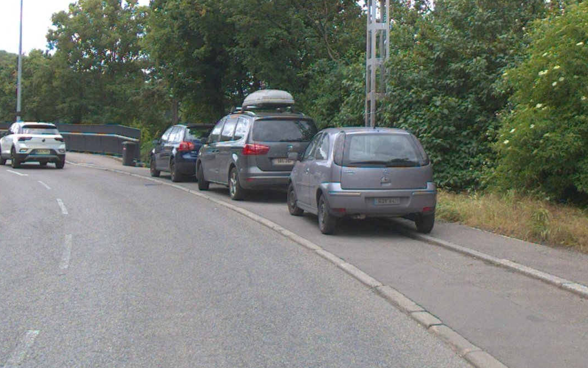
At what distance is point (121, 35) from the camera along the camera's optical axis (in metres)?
50.5

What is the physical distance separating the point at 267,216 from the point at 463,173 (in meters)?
3.39

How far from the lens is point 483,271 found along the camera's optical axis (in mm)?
9356

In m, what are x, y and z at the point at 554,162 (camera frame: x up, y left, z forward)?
(0.29, -3.60, 12.48)

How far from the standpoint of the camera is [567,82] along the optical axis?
12.5 metres

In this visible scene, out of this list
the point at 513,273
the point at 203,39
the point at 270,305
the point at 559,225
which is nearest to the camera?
the point at 270,305

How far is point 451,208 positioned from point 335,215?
2.44 meters

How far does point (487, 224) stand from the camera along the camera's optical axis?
13188 millimetres

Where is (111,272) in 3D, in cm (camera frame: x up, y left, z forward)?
(-90, 194, 957)

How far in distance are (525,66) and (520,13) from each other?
1.56 m

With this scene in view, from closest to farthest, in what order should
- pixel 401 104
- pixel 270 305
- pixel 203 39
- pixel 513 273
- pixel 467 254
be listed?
1. pixel 270 305
2. pixel 513 273
3. pixel 467 254
4. pixel 401 104
5. pixel 203 39

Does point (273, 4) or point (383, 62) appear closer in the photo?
point (383, 62)

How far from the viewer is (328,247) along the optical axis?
435 inches

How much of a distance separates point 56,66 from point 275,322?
4509 cm

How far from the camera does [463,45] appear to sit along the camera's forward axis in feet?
51.8

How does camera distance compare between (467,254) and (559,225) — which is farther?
(559,225)

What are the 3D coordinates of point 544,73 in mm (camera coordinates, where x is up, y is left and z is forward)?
(1489, -3540, 12682)

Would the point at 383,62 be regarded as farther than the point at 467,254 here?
Yes

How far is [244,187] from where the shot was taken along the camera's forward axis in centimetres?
1764

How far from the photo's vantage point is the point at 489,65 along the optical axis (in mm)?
15610

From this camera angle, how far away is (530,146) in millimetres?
12856

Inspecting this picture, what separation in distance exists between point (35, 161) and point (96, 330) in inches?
967

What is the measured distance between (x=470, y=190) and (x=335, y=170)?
3621 millimetres
